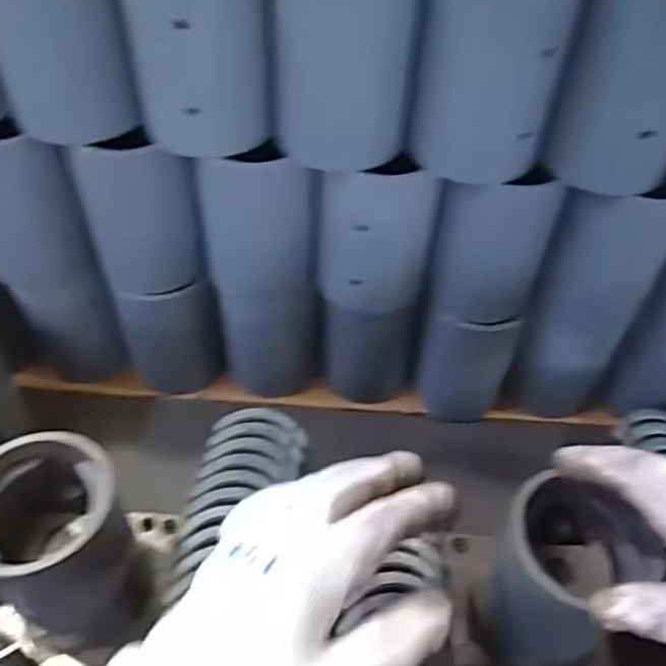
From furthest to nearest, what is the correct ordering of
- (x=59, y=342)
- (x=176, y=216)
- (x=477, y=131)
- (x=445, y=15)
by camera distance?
1. (x=59, y=342)
2. (x=176, y=216)
3. (x=477, y=131)
4. (x=445, y=15)

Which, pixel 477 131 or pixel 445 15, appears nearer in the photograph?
pixel 445 15

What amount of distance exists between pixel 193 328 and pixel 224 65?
228mm

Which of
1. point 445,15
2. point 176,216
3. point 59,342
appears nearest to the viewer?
point 445,15

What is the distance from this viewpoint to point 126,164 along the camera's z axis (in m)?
0.422

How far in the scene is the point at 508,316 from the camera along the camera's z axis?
497mm

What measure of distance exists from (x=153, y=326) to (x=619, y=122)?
14.38 inches

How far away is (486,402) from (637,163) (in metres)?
0.260

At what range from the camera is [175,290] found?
1.650 ft

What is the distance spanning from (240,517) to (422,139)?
0.784ft

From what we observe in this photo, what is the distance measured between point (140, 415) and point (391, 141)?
320 mm

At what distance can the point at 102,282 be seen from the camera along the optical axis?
499mm

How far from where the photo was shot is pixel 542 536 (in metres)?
0.407

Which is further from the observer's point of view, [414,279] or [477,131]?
[414,279]

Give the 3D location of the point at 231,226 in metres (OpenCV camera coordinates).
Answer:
(-0.070, -0.074, 0.462)

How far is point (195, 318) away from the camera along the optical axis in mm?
525

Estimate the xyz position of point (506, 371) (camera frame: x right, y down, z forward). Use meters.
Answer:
(0.143, 0.032, 0.546)

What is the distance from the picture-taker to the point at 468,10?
0.336 metres

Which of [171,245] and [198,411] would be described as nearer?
[171,245]

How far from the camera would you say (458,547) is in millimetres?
488

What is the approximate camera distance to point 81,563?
426 millimetres

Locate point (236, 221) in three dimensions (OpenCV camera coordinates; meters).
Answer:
(-0.066, -0.077, 0.459)

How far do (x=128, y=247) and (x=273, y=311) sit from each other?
11.7 cm
